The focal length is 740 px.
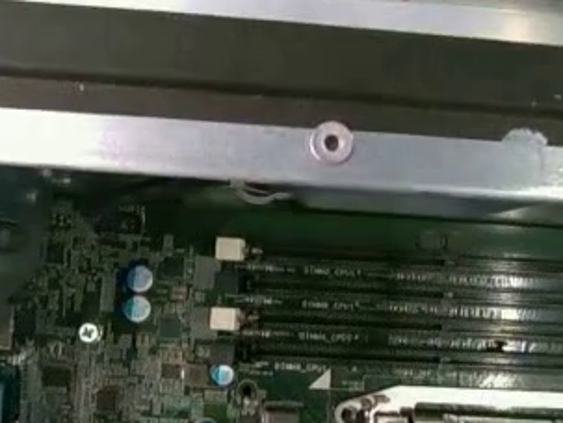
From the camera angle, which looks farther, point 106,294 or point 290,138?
point 106,294

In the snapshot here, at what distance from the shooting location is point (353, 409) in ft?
0.768

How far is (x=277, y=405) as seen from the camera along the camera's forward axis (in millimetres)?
232

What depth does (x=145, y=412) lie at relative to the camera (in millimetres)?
230

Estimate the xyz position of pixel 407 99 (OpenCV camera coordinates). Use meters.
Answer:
(0.015, -0.013, 0.087)

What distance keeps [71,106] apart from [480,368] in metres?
0.189

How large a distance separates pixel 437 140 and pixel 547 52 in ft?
0.056

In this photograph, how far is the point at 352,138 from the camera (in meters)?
0.086

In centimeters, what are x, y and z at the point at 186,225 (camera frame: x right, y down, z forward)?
(-3.0, 0.4, 23.5)

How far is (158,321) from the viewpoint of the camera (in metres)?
0.232

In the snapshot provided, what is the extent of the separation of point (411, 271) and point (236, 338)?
0.197ft

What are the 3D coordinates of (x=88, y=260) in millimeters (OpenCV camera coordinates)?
(-61, 16, 231)

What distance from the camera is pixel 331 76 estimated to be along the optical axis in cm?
8.6

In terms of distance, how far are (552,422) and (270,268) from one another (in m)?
0.103

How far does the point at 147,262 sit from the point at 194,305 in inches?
0.79

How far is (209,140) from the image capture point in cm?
8.4

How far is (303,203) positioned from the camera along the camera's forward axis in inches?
9.37

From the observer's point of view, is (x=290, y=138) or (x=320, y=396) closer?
(x=290, y=138)

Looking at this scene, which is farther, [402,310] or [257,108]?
[402,310]

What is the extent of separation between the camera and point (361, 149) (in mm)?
86

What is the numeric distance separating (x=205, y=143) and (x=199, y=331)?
0.155 m
